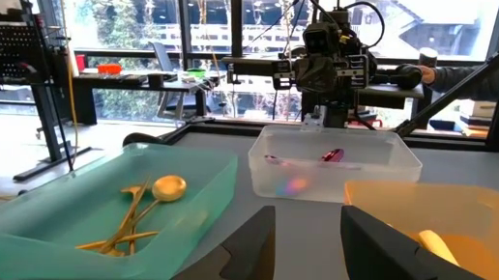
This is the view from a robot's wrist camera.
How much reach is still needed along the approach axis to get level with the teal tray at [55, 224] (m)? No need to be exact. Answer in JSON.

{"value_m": 0.23}

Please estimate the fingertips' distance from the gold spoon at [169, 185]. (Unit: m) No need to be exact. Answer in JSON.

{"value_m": 0.39}

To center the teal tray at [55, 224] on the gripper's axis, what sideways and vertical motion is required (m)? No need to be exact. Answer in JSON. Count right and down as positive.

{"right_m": -0.28, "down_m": 0.14}

